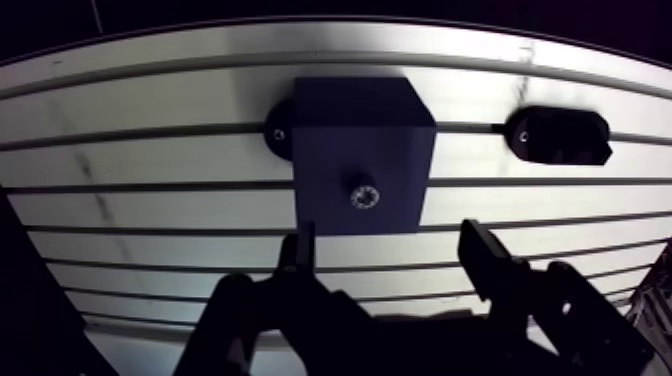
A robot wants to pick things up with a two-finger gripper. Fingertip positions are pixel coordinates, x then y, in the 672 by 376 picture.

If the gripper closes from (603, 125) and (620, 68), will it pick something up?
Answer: No

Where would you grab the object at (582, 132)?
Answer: [[548, 169], [583, 94]]

